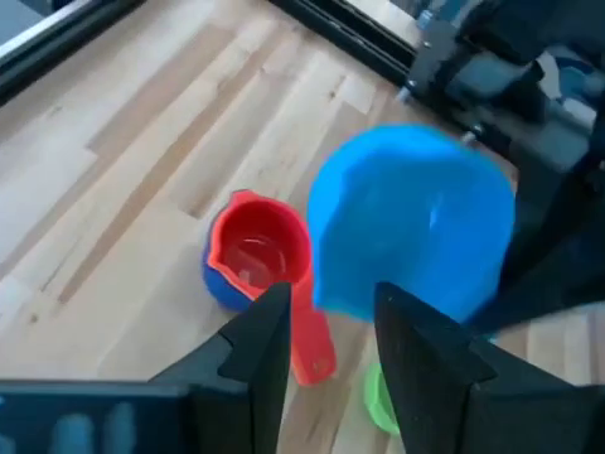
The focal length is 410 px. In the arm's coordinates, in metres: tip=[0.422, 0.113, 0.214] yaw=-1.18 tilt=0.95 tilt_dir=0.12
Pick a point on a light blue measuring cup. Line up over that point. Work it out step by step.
Light blue measuring cup: pixel (412, 221)
Spot straight below the gripper: (204, 414)
Error right in the picture: about 0.032 m
Error up in the picture: about 0.036 m
Picture right, in the arm's axes = (cos(yaw), sin(yaw)) = (cos(-1.18), sin(-1.18)) = (0.381, -0.925)
Picture up, in the arm's axes = (-sin(yaw), cos(yaw)) = (0.925, 0.381)
Move = error right * picture right + error up * picture up = 0.032 * (0.381, -0.925) + 0.036 * (0.925, 0.381) = (0.045, -0.016) m
New position = tip + move = (0.422, 0.113) + (0.045, -0.016) = (0.467, 0.097) m
Length of the move = sqrt(0.045^2 + (-0.016)^2) = 0.048 m
Lined up before the move (within 0.02 m)? 0.048 >= 0.02, so no
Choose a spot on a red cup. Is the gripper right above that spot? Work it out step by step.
Red cup: pixel (259, 250)
Spot straight below the gripper: (204, 414)
Error right in the picture: about 0.026 m
Error up in the picture: about 0.126 m
Picture right, in the arm's axes = (cos(yaw), sin(yaw)) = (cos(-1.18), sin(-1.18)) = (0.381, -0.925)
Picture up, in the arm's axes = (-sin(yaw), cos(yaw)) = (0.925, 0.381)
Move = error right * picture right + error up * picture up = 0.026 * (0.381, -0.925) + 0.126 * (0.925, 0.381) = (0.126, 0.024) m
New position = tip + move = (0.422, 0.113) + (0.126, 0.024) = (0.548, 0.137) m
Length of the move = sqrt(0.126^2 + 0.024^2) = 0.128 m
Lined up (within 0.02 m)? 0.128 >= 0.02, so no
